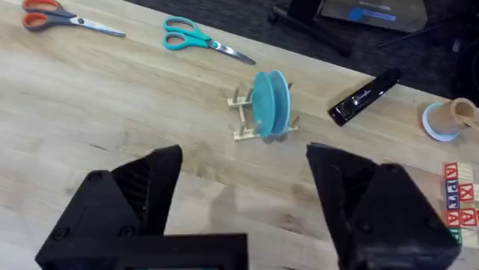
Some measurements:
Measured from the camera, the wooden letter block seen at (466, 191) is 19.3 inches away.
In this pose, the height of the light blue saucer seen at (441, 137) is 0.7 inches.
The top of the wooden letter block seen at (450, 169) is 1.0 inches above the table.
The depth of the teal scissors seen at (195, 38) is 22.5 inches.
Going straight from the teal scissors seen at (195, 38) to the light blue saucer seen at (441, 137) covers 21.4 inches.
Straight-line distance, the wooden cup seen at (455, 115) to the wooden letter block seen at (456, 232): 8.3 inches.
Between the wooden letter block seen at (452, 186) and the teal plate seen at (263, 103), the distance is 15.7 inches.
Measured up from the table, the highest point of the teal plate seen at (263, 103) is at 4.2 inches.
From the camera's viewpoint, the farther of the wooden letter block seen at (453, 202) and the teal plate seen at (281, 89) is the wooden letter block.
